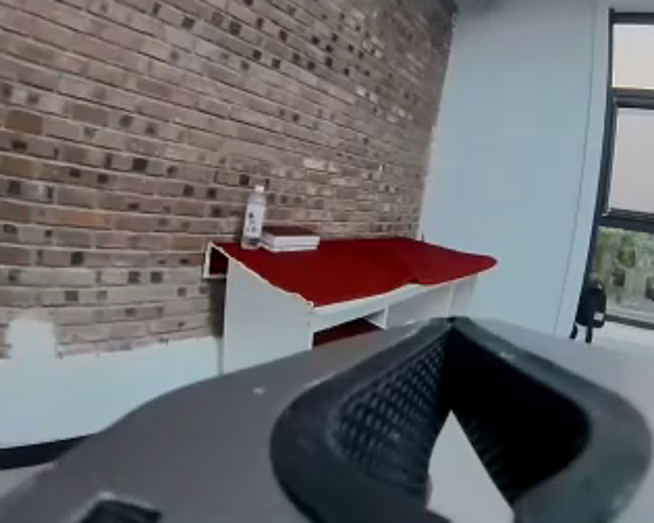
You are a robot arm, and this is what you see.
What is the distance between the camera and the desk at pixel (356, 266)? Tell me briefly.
About 1.16 m from the camera.
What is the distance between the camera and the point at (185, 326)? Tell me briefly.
About 1.25 m from the camera.
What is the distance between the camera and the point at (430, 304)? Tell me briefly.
About 1.49 m from the camera.
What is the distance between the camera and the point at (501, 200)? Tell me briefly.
About 1.68 m from the camera.
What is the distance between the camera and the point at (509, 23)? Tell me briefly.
About 1.44 m from the camera.
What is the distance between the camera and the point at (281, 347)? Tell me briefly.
About 0.97 m from the camera.
